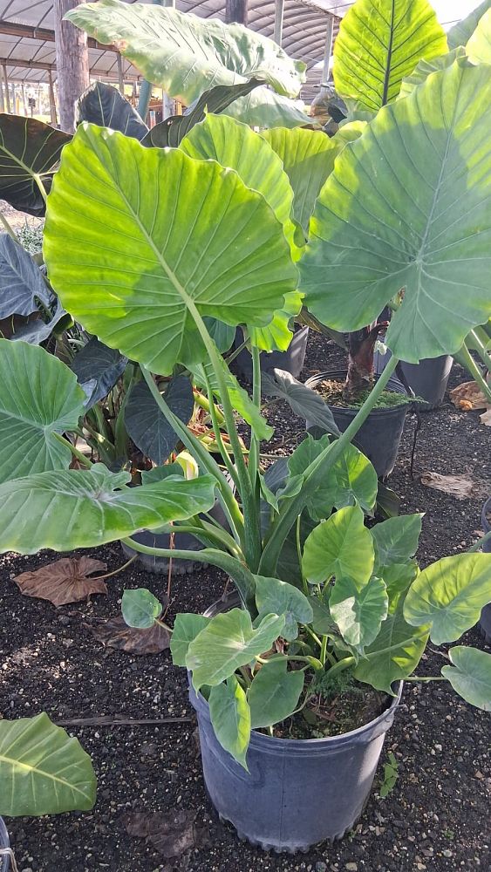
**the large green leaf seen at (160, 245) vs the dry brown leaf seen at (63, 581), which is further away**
It's the dry brown leaf.

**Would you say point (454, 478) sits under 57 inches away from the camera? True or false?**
False

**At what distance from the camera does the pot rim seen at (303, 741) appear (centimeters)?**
It's about 150.6 centimeters away.

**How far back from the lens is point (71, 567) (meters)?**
2.440 meters or so.

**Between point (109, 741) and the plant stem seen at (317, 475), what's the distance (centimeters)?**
Estimated: 80.9 centimeters.

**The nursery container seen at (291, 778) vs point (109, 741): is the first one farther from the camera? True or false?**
False

